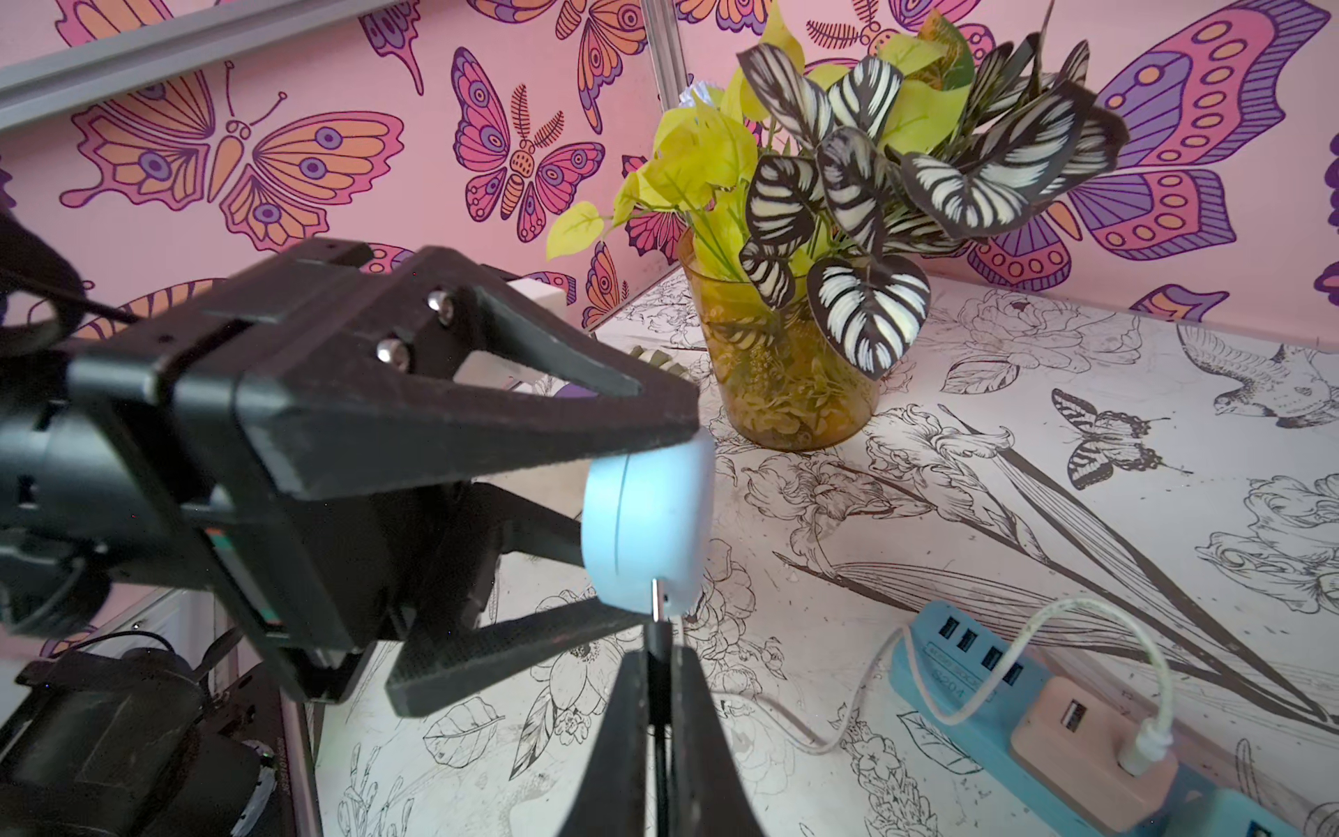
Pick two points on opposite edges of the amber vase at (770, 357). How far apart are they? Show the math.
Real size: about 20.7 cm
Edge pixels: (684, 236), (833, 444)
Size in pixels = sqrt((833 - 684)^2 + (444 - 236)^2) = 256 px
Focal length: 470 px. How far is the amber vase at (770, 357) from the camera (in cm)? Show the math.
Depth = focal length * real size / size in pixels = 470 * 20.7 / 256 = 38.0 cm
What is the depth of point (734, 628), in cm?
32.3
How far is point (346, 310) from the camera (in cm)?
9.1
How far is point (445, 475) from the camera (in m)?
0.09
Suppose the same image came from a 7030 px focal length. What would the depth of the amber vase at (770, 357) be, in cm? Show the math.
Depth = focal length * real size / size in pixels = 7030 * 20.7 / 256 = 568.4 cm
